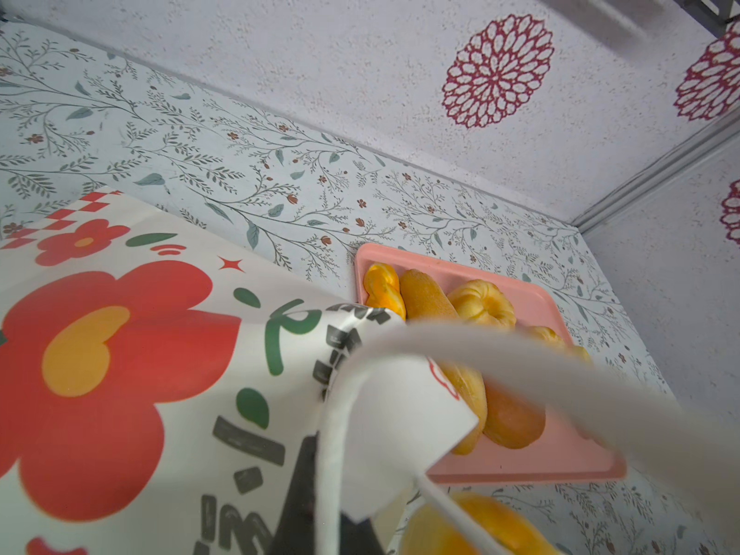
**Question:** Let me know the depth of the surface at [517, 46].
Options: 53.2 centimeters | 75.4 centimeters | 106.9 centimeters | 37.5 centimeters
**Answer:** 53.2 centimeters

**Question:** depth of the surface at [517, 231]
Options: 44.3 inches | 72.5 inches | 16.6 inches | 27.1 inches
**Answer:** 27.1 inches

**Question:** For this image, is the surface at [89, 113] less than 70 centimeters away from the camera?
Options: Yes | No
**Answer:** Yes

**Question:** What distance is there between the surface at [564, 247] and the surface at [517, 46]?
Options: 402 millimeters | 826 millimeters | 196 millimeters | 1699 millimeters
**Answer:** 402 millimeters

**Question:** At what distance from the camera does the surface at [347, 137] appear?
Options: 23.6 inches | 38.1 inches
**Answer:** 23.6 inches

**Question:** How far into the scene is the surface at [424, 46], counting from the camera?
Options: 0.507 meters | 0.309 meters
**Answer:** 0.507 meters

